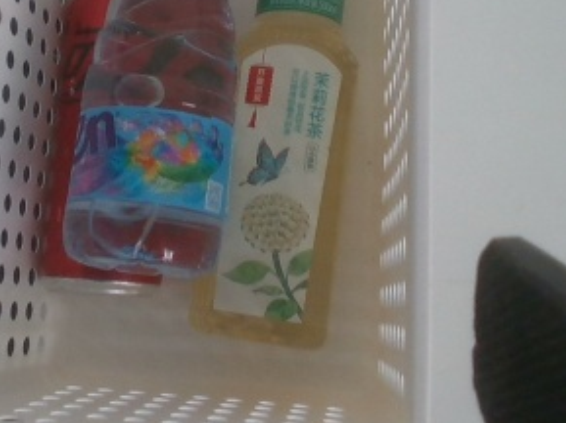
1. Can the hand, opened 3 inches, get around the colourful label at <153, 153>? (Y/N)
Y
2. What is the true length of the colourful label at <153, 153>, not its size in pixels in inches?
2.4 inches
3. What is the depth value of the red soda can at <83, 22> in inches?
17.0 inches
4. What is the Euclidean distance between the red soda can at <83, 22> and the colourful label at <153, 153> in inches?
4.9 inches
